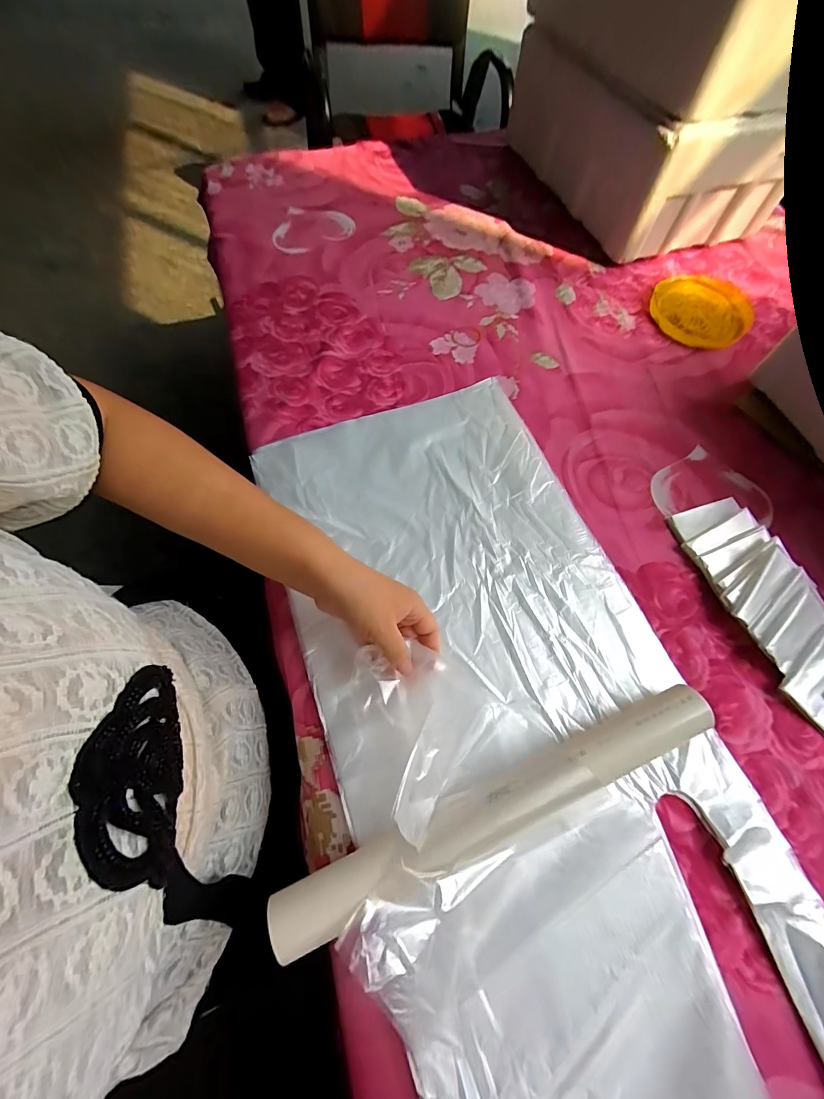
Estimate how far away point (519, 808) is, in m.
0.298
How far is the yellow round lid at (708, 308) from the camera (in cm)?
58.8
